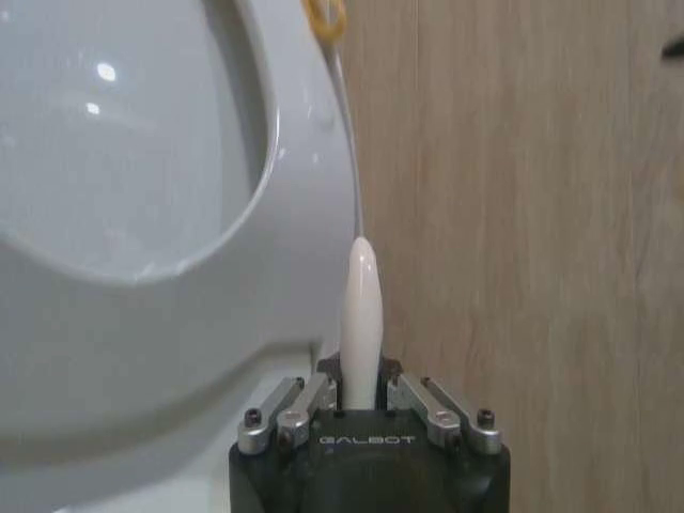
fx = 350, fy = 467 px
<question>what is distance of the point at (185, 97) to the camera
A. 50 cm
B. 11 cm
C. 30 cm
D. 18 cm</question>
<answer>C.</answer>
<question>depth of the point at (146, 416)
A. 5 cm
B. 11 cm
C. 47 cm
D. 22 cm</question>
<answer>D.</answer>
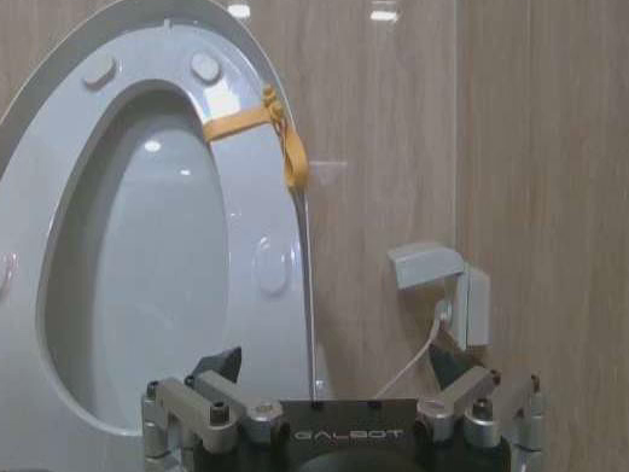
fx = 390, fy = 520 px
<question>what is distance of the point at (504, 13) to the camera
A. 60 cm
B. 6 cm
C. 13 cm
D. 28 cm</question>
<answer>A.</answer>
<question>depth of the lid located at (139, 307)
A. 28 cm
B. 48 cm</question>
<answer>B.</answer>
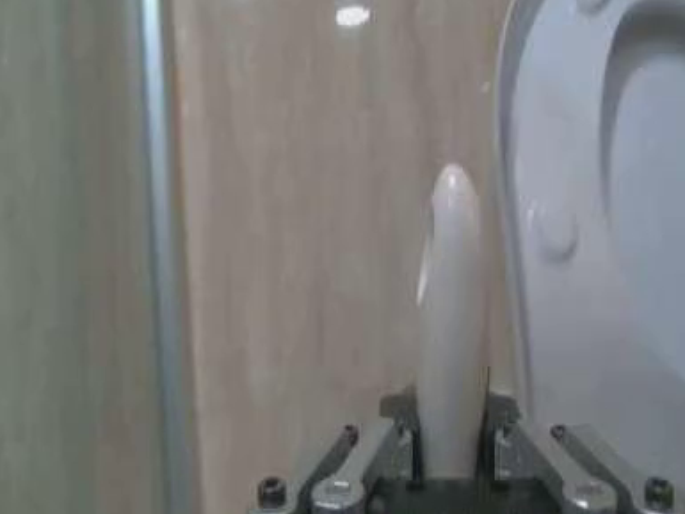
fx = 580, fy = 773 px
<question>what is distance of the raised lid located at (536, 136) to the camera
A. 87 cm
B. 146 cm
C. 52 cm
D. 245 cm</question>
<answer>C.</answer>
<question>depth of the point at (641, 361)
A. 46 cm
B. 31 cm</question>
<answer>A.</answer>
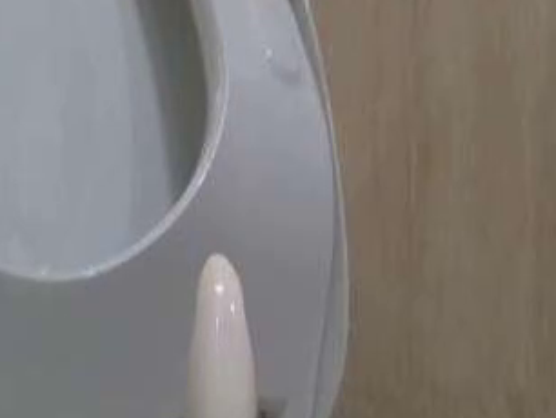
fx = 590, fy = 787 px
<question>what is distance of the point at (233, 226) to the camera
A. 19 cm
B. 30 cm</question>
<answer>B.</answer>
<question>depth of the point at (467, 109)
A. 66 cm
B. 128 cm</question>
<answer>A.</answer>
